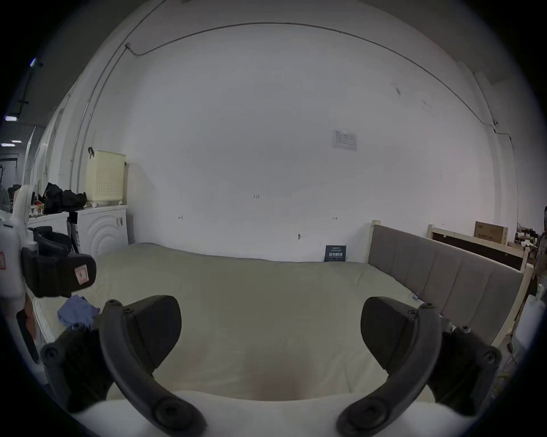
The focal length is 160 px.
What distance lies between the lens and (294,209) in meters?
1.192

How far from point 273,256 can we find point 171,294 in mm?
790

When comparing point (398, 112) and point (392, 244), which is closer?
point (392, 244)

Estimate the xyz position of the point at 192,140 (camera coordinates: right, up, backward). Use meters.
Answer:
(-0.671, 0.650, -1.133)

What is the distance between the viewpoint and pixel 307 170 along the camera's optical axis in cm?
116.1

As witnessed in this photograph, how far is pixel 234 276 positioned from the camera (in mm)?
851

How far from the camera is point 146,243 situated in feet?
3.866

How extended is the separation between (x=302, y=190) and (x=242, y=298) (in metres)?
0.850

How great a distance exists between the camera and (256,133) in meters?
1.130

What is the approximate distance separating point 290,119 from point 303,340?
4.462 feet

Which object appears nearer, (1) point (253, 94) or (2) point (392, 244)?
(2) point (392, 244)

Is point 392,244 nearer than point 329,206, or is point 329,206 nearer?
point 392,244

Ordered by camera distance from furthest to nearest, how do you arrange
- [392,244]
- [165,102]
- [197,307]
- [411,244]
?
[165,102] → [392,244] → [411,244] → [197,307]

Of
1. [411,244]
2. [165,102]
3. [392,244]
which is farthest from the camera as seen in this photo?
[165,102]

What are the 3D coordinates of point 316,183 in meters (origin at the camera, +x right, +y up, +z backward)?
(0.326, 0.265, -1.171)

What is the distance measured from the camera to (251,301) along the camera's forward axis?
0.630m

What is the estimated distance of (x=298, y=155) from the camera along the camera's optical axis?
45.25 inches

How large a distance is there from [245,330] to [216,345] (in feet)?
0.382

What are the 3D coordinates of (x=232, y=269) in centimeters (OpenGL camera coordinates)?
(-25.6, -31.1, -94.7)

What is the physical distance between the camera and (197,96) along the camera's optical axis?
3.525 feet

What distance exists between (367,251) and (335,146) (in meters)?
0.901

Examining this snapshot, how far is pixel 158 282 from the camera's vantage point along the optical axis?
2.102 feet

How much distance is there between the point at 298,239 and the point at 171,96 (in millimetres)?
1797
